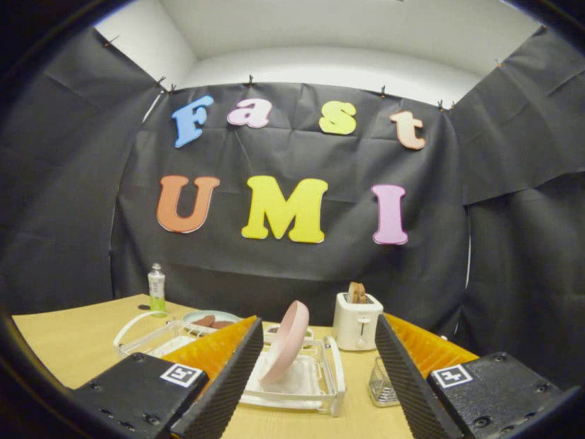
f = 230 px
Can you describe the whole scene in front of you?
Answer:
A light wooden table stands in front of black sheeting hung with large colourful letters. On it are a white rack holding a pink dish, a toaster, a bottle and a few other items. My two gripper fingers reach in from the bottom of the view.
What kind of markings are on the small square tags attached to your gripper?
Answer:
Black-and-white marker patterns
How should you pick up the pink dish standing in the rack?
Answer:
Grip it gently by its rim and lift it straight up so it clears the rack.
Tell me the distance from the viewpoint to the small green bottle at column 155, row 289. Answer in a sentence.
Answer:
That's 62.9 centimeters.
